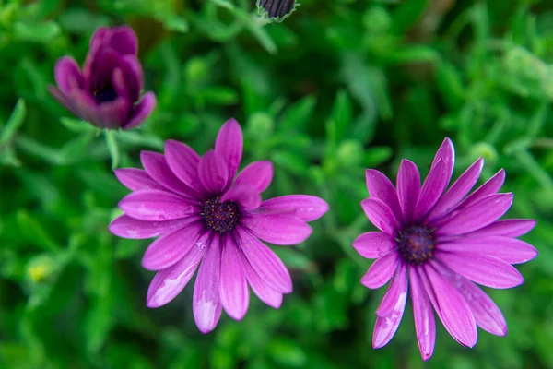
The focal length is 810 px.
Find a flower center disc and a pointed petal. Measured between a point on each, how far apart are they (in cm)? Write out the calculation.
Flower center disc: at (416, 244), depth ≈ 23.6 cm
Pointed petal: at (208, 289), depth ≈ 21.8 cm
Offset across the image ≈ 6.0 cm
Depth offset = 23.6 - 21.8 = 1.8 cm
Distance = sqrt(offset across the image^2 + depth offset^2) = sqrt(6.0^2 + 1.8^2) = 6.3 cm
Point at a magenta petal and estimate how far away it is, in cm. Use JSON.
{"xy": [493, 248], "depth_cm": 22.5}
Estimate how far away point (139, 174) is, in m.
0.216
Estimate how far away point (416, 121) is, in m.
0.329
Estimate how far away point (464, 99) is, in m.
0.302
